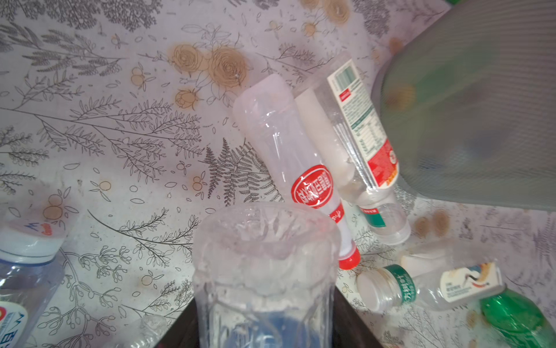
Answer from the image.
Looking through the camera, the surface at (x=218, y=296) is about 71mm away.
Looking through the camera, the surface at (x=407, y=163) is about 245mm away.
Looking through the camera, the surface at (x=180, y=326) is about 68mm away.
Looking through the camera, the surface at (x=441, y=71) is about 189mm away.
